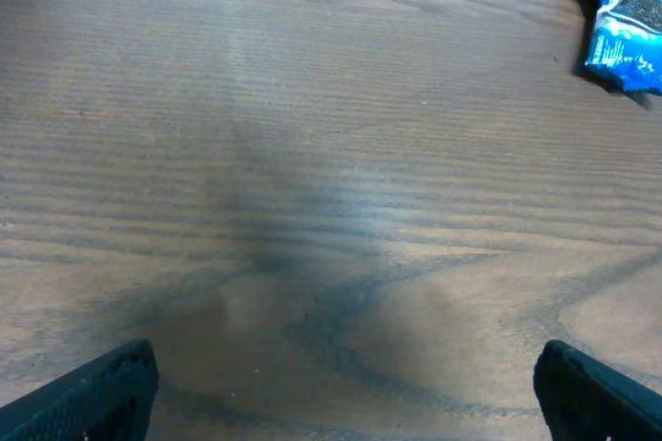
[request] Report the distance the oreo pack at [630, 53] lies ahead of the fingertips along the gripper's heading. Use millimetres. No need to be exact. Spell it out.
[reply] Two hundred fourteen millimetres.
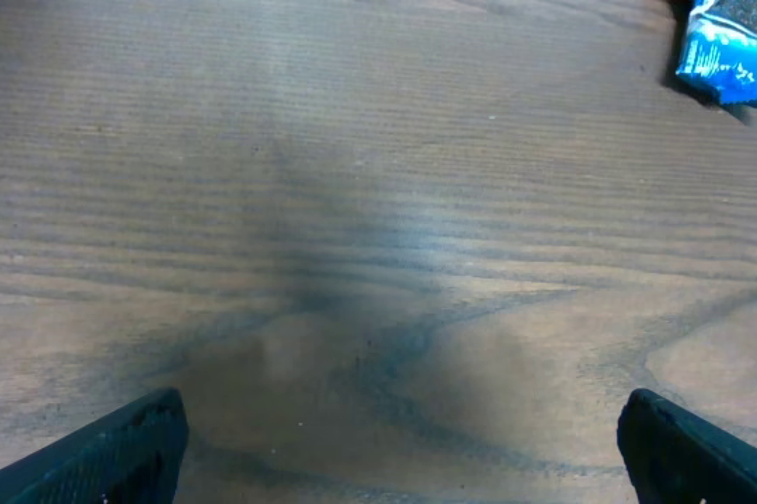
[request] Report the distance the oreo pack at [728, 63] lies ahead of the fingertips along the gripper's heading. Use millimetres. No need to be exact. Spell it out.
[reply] Two hundred seventeen millimetres.
